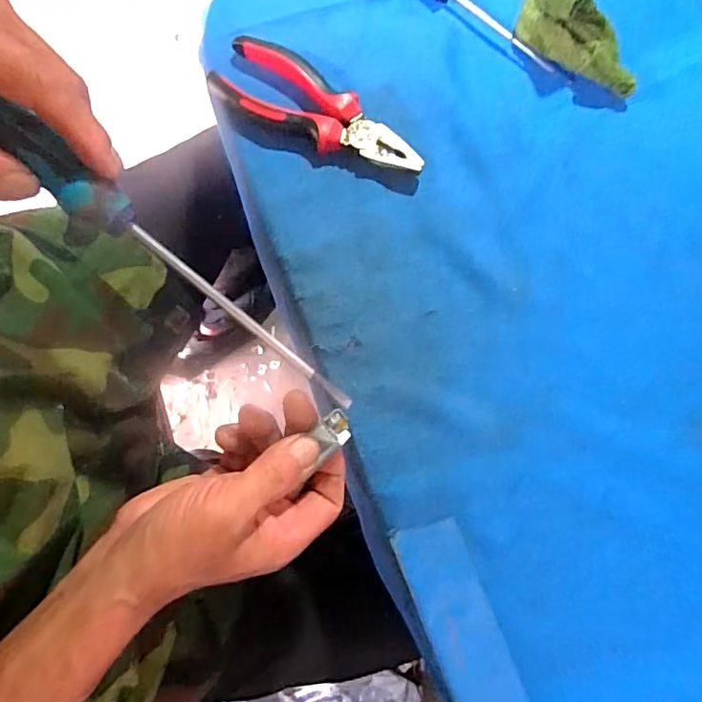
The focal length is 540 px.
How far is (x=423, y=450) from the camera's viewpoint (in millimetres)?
345

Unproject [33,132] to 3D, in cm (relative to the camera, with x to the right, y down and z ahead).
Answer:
(-14.2, -9.8, 23.2)

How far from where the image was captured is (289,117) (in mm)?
356

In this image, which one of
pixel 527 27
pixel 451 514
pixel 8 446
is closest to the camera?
pixel 8 446

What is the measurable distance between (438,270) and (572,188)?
11.5cm

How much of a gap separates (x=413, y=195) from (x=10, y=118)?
23.9 cm

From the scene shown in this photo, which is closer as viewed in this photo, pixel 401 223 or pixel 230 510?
pixel 230 510

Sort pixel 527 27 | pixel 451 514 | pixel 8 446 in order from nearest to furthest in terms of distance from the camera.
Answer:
pixel 8 446 → pixel 451 514 → pixel 527 27

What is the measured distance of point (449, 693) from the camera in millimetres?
333

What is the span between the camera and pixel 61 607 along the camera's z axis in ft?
0.949

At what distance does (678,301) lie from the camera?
0.370 m

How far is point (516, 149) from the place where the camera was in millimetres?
379

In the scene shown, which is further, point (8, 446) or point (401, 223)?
point (401, 223)

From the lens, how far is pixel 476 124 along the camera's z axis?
0.379m

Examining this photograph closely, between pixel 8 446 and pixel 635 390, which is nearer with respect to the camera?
pixel 8 446

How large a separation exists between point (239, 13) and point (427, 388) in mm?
301

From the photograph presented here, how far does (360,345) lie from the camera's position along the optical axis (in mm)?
352

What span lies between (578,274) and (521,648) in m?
0.236

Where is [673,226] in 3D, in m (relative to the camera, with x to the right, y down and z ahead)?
(0.224, -0.087, 0.377)

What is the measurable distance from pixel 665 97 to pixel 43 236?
0.500m

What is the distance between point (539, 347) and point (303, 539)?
0.630 feet

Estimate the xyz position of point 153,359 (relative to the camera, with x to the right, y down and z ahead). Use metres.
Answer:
(-0.186, 0.007, 0.504)

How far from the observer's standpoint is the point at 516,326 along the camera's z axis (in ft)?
1.185
